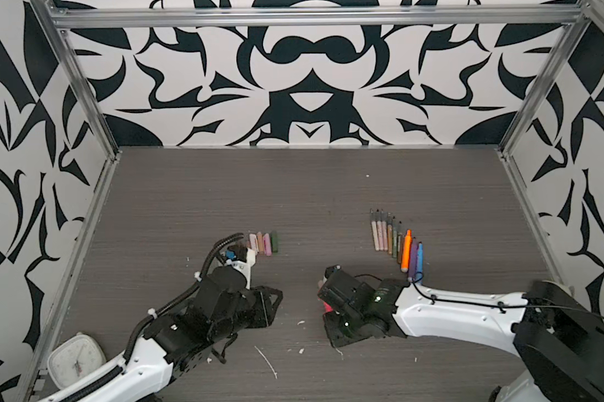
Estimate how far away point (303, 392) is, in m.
0.81
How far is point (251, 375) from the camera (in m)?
0.83
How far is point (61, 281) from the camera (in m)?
1.01
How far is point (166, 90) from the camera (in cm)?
112.7
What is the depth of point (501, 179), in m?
1.20
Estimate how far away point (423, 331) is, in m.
0.60
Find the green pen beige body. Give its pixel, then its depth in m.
(373, 216), 1.079 m
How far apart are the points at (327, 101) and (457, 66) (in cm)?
34.8
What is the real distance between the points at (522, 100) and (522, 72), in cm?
9.1
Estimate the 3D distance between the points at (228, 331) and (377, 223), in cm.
52.3
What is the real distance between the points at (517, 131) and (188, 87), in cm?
93.5
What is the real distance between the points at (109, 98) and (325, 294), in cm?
83.1
